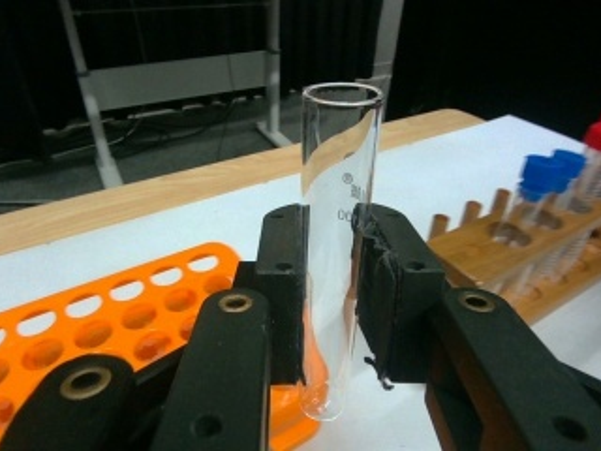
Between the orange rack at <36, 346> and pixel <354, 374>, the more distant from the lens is pixel <354, 374>.
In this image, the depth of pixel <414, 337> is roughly 8cm.
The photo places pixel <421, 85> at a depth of 142cm.
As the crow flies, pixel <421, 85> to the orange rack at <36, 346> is 145cm.
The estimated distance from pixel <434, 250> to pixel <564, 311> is 16cm.
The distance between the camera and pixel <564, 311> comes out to 29cm.
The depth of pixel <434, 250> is 20cm.
